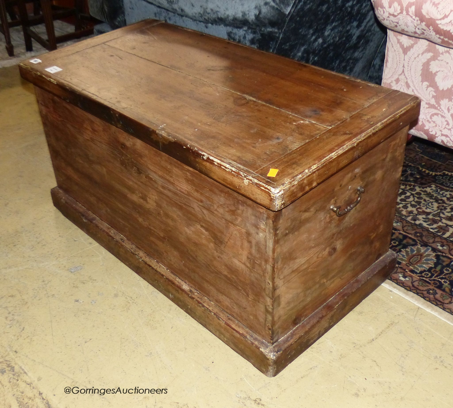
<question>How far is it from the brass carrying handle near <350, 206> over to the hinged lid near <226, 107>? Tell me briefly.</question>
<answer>roughly 0.36 m</answer>
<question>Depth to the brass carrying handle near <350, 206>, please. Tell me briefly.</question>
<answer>1.85 m or so.</answer>
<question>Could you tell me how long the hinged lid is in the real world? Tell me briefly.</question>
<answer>It's 0.87 m long.</answer>
